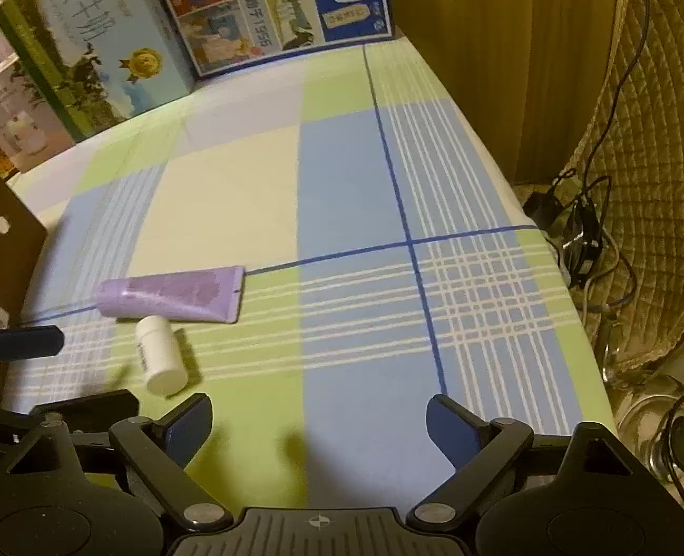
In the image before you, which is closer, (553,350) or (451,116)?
(553,350)

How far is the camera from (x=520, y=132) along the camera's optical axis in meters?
0.721

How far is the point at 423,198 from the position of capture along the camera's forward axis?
0.280 m

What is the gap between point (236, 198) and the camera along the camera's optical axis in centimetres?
31.8

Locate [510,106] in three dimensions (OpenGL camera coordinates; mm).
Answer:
(332, 339, -673)

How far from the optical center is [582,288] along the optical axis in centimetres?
55.7

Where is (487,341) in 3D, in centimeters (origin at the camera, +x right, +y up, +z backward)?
(8.3, -3.5, -21.0)

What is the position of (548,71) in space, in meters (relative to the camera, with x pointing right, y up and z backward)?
(0.399, 0.402, -0.607)

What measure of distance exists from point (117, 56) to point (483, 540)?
575 mm

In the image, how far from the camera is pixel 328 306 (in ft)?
0.791

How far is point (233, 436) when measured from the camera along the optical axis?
0.661ft

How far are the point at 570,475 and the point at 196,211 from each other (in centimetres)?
32.4

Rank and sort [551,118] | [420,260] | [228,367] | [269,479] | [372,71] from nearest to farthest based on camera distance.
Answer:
1. [269,479]
2. [228,367]
3. [420,260]
4. [372,71]
5. [551,118]

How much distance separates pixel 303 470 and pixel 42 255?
366 millimetres

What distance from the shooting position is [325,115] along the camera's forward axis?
14.49 inches

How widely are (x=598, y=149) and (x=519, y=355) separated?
0.626 m

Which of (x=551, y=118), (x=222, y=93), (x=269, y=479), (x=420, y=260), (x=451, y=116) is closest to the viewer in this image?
(x=269, y=479)

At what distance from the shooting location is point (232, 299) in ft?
0.836

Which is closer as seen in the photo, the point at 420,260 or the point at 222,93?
the point at 420,260

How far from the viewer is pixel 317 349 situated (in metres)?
0.226

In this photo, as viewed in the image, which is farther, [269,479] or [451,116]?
[451,116]

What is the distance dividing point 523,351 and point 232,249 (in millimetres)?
211

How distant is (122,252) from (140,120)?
263 mm
